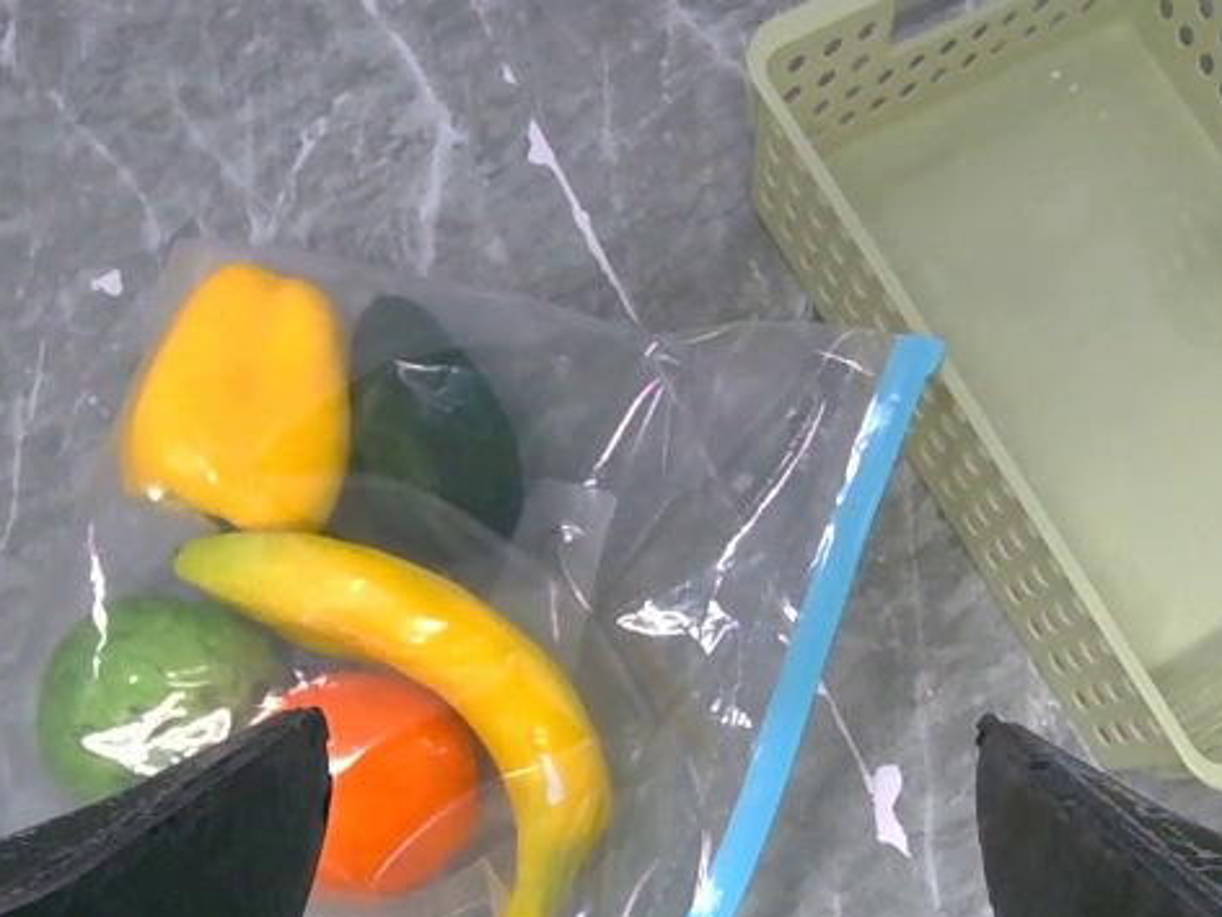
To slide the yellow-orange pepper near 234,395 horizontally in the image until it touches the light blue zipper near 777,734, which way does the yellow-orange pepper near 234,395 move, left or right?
right
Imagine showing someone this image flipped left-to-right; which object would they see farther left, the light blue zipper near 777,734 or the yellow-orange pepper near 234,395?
the light blue zipper
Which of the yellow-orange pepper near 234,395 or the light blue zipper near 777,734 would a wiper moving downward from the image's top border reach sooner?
the yellow-orange pepper
